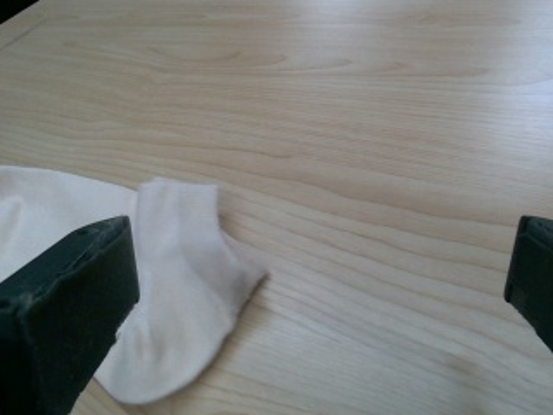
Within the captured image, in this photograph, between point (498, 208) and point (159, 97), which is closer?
point (498, 208)

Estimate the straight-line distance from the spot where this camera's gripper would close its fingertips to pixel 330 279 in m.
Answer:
0.050

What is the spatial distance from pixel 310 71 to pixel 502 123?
12.5 centimetres

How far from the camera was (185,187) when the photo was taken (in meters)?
0.185

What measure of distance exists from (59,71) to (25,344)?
0.364m

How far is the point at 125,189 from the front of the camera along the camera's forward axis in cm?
22.2

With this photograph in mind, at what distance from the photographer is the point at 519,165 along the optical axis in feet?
0.555

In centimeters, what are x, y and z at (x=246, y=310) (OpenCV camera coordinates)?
(-1.2, 4.2, 15.6)

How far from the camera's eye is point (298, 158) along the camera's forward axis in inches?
8.10

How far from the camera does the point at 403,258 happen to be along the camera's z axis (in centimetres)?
15.3

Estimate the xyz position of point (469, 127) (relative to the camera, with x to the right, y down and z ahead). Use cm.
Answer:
(10.0, -4.2, 19.1)

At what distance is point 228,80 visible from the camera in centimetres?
27.3

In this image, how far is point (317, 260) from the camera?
16.3 centimetres

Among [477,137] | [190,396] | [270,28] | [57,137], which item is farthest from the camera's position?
[270,28]

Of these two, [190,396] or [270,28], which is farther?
[270,28]

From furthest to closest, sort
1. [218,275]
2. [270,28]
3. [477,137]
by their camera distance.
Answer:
[270,28] > [477,137] > [218,275]

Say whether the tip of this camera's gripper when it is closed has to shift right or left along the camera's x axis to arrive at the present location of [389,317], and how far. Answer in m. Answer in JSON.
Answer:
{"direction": "right", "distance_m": 0.030}

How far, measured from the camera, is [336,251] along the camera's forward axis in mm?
163

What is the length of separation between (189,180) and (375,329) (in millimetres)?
130

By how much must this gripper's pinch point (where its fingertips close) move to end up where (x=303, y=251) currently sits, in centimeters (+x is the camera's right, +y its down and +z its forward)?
(-0.1, 1.3, 5.5)

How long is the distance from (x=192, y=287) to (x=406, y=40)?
217mm

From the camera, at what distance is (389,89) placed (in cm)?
22.5

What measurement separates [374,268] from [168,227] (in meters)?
0.093

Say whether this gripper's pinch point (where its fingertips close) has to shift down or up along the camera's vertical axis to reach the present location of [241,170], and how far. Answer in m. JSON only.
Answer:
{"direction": "up", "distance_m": 0.027}

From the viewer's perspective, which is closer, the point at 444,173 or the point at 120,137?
the point at 444,173

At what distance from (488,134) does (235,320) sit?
152mm

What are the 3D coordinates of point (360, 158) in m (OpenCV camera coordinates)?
(0.044, -0.026, 0.195)
